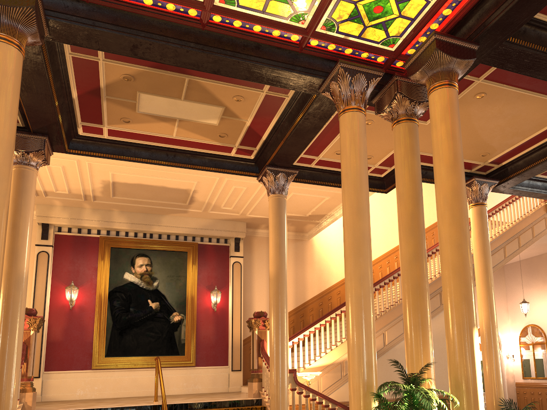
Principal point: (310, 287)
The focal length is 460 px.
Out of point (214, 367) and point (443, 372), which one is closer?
point (443, 372)

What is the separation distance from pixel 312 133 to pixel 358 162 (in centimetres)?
209

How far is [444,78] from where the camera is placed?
18.3ft

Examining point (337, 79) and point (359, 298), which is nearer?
point (359, 298)

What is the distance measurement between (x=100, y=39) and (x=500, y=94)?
5.73 metres

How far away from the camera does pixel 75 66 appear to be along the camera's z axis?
6.27 m

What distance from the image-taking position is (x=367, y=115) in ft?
25.4

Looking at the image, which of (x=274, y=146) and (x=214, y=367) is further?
(x=214, y=367)

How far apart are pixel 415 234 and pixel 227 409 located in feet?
16.1

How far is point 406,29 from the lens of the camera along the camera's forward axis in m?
5.77

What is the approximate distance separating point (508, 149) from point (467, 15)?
4173mm

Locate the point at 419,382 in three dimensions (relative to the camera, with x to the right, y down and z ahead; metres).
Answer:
(1.17, 1.00, 4.90)

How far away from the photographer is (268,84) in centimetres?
631

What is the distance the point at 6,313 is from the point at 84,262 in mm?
5331

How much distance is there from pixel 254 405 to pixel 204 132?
5.22 metres

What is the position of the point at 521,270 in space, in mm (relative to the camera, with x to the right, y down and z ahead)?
(7668, -610, 16893)

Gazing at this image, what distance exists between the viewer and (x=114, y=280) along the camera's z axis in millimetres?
12154

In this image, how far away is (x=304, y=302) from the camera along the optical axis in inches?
564

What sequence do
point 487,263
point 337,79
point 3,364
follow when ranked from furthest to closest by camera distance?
1. point 487,263
2. point 3,364
3. point 337,79

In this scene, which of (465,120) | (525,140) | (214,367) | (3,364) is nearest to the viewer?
(3,364)

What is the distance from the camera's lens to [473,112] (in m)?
7.77

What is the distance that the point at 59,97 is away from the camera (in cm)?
667

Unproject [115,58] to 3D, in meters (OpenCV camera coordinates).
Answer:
(-2.62, -3.03, 6.14)
